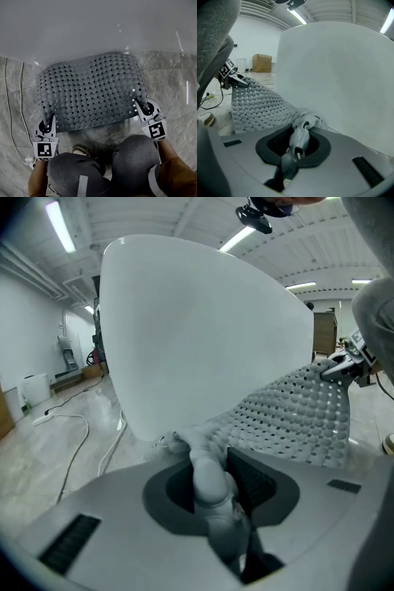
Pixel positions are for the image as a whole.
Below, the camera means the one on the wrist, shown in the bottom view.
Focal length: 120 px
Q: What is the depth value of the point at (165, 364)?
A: That's 10.6 in.
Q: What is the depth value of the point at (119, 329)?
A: That's 8.2 in.
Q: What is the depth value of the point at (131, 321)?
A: That's 8.4 in.
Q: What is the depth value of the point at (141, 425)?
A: That's 11.9 in.
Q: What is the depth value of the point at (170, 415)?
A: That's 12.0 in.
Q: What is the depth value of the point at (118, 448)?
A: That's 11.9 in.
